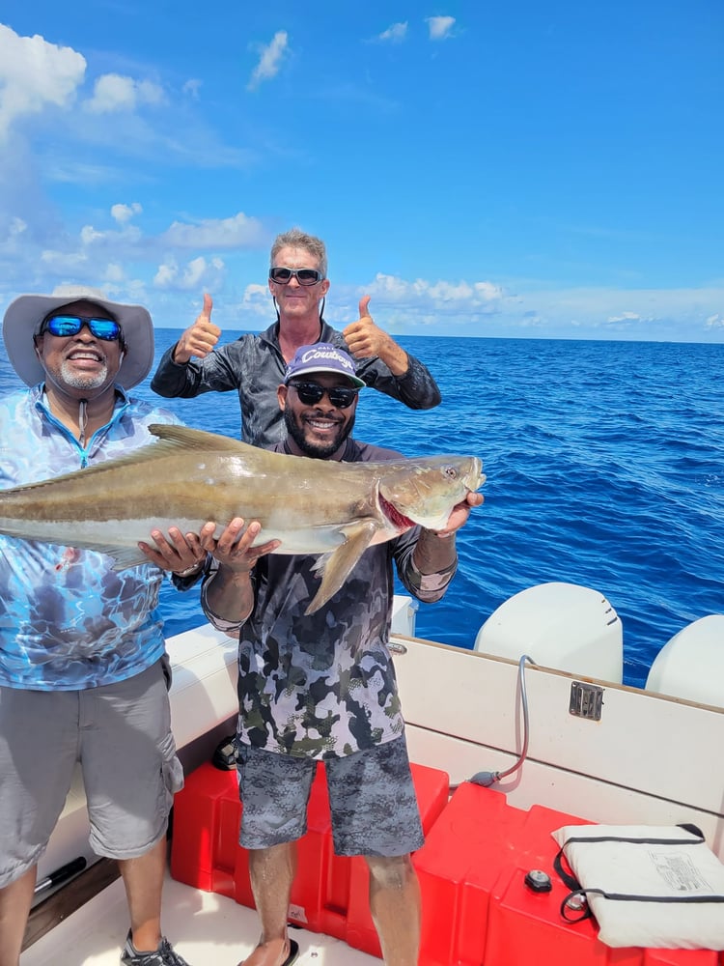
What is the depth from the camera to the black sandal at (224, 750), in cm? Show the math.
Opposite edges: (227, 736), (228, 771)
True size parallel to the image plane ≈ 21.6 cm
Apparent size = √((228 − 227)² + (771 − 736)²) = 35 px
Focal length ≈ 660 px
Depth = focal length × true size / apparent size = 660 × 21.6 / 35 = 407.3 cm
